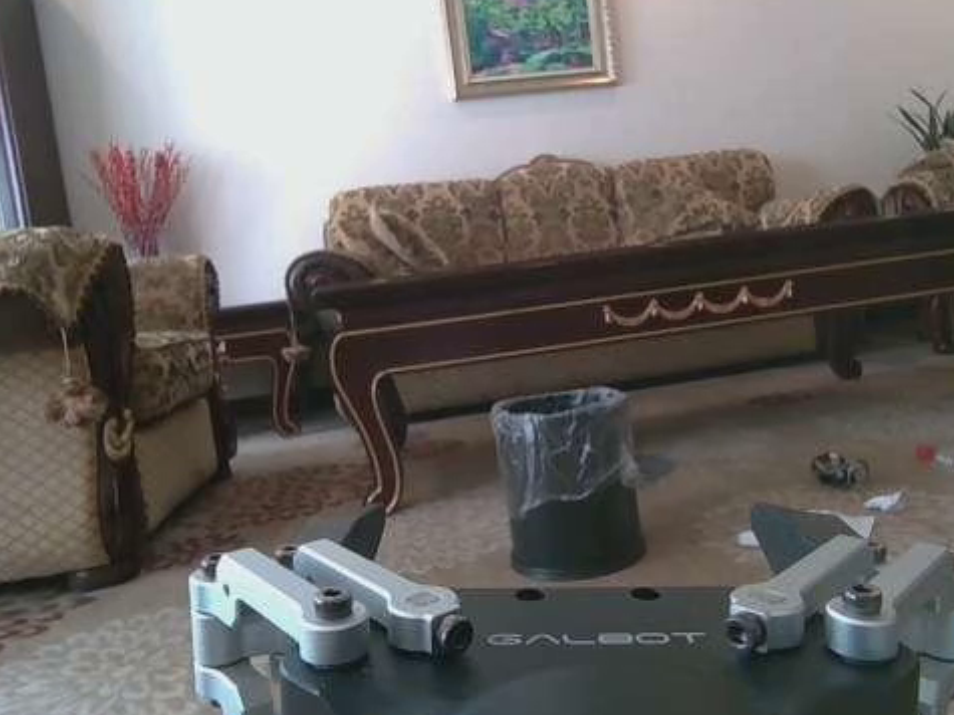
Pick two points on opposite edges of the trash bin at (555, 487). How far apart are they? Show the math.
Physical span: about 19.7 cm
Edges: (509, 494), (634, 476)
Span in the image = sqrt((634 - 509)^2 + (494 - 476)^2) = 126 px
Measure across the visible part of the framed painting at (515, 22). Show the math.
Physical span: about 77.7 cm
Edges: (448, 29), (609, 14)
Span in the image = sqrt((609 - 448)^2 + (29 - 14)^2) = 162 px
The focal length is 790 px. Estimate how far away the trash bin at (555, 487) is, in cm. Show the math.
Depth = focal length * physical span / span in the image = 790 * 19.7 / 126 = 123.5 cm
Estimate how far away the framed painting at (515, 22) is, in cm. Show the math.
Depth = focal length * physical span / span in the image = 790 * 77.7 / 162 = 378.9 cm
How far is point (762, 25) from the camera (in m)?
3.89
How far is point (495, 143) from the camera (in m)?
3.74
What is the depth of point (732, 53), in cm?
387.5
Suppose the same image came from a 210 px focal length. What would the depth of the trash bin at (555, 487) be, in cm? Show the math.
Depth = focal length * physical span / span in the image = 210 * 19.7 / 126 = 32.8 cm
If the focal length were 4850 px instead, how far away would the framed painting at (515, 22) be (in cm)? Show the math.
Depth = focal length * physical span / span in the image = 4850 * 77.7 / 162 = 2326.2 cm
